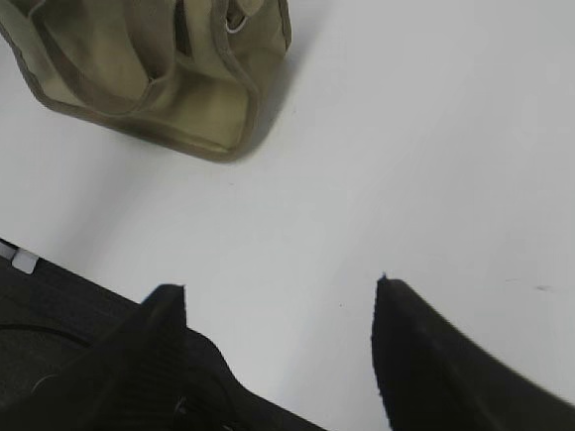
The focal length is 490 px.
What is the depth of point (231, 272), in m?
0.448
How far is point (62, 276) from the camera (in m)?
1.121
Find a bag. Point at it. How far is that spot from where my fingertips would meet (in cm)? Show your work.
Where the fingertips would meet: at (281, 321), depth ≈ 12.1 cm
Bag: at (156, 69), depth ≈ 40.1 cm
Ahead = object depth - fingertip depth = 40.1 - 12.1 = 28.0 cm
Right of the fingertips ≈ -10.5 cm
Down from the fingertips ≈ -14.8 cm
Total distance = √(ahead² + right² + down²) = √(28.0² + (-10.5)² + (-14.8)²) = 33.4 cm
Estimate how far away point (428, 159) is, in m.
0.477
